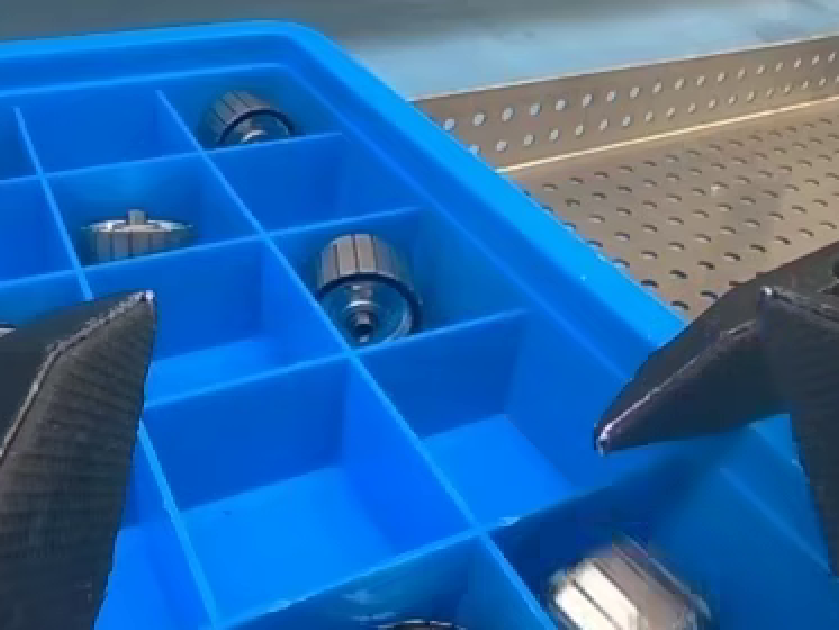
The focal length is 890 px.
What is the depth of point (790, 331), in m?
0.096
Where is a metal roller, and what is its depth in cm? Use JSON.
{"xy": [237, 120], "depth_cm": 32.0}
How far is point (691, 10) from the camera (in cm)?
62.6
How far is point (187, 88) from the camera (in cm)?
33.0
